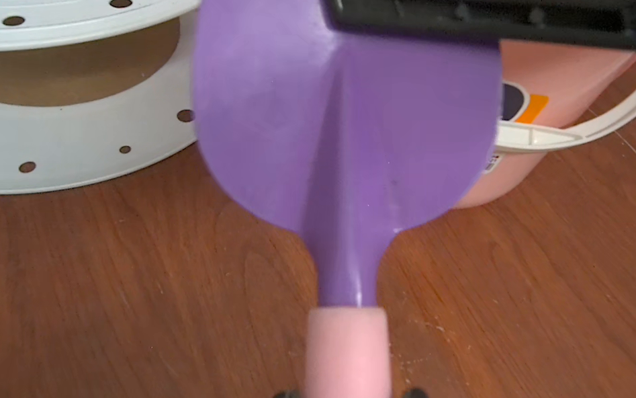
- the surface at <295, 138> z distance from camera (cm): 10.6
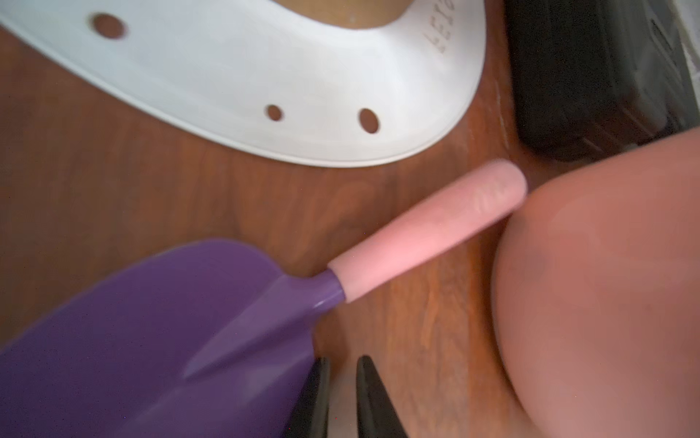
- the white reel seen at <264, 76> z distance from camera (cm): 9.9
